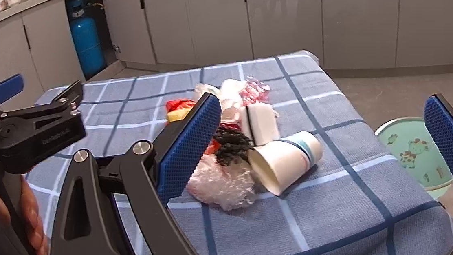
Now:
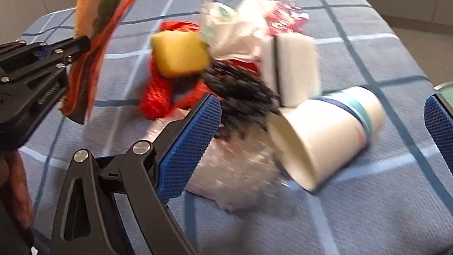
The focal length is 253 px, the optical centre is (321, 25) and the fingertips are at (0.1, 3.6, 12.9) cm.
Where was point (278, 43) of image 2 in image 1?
[249, 111]
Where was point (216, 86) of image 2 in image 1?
[217, 136]
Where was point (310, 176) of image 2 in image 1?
[277, 187]
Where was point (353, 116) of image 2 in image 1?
[300, 149]
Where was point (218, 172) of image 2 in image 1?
[219, 185]
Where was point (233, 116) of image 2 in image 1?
[228, 152]
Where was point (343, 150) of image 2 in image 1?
[296, 170]
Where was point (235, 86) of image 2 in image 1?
[228, 137]
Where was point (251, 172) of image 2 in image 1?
[240, 184]
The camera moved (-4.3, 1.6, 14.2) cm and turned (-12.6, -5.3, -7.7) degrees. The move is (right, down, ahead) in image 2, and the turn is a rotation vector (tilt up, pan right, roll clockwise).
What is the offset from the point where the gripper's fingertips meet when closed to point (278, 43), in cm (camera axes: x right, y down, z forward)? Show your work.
Match in image 1: (249, 111)
Lens distortion: small
Corrected for the turn = (249, 111) rotated by (12.6, 5.3, 7.7) degrees = (270, 43)
Disparity in x = 270 - 278 = -8 px, too small to triangulate
Depth ≈ 19.3 cm
Right of the camera = (x - centre x) * depth / focal length = (278 - 321) * 19.3 / 253 = -3.3 cm
Down from the camera = (y - centre y) * depth / focal length = (43 - 25) * 19.3 / 253 = 1.4 cm
From the fingertips = (right, down, depth) - fingertips = (-3.3, 1.4, 19.3) - (0.1, 3.6, 12.9) = (-3.4, -2.2, 6.4) cm
Between the fingers? no
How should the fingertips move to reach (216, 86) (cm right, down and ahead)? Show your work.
Match in image 1: (217, 136)
Lens distortion: too large to triangulate
Depth ≈ 13.9 cm
Right of the camera ≈ -6.3 cm
Down from the camera ≈ 3.7 cm
From the fingertips = (right, down, depth) - fingertips = (-6.3, 3.7, 13.9) - (0.1, 3.6, 12.9) = (-6.4, 0.1, 1.0) cm
Between the fingers? no
